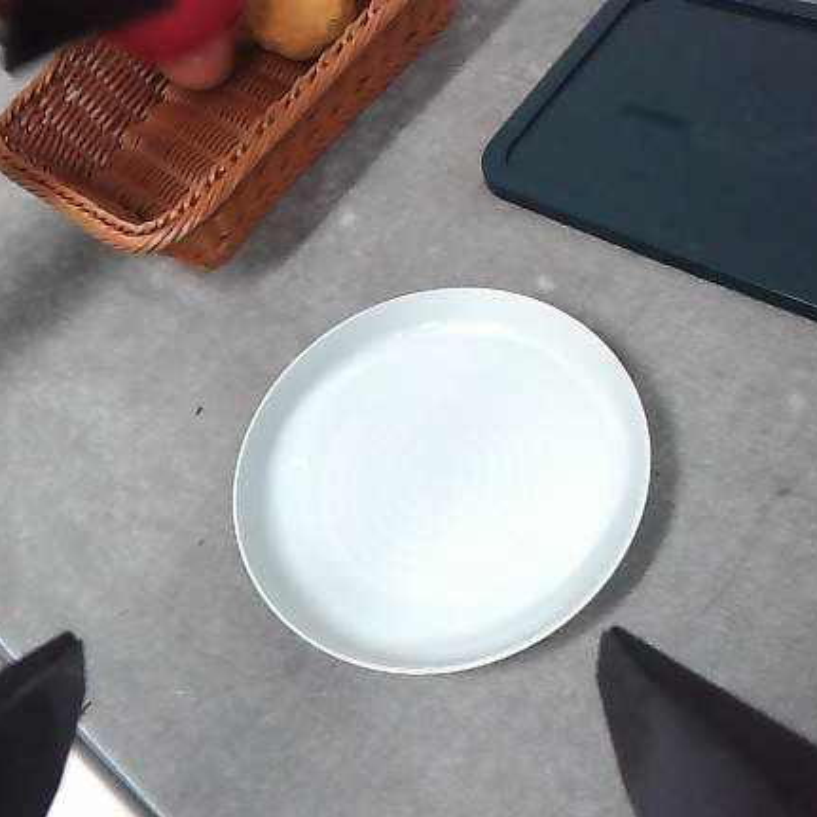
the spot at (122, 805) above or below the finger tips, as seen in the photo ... below
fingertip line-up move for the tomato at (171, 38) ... left by 9.2 cm, up by 11.3 cm
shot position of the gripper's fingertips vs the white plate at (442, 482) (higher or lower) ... lower
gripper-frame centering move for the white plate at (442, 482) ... right by 4.5 cm, down by 7.8 cm
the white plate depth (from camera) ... 38.1 cm
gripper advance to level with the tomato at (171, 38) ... 40.9 cm
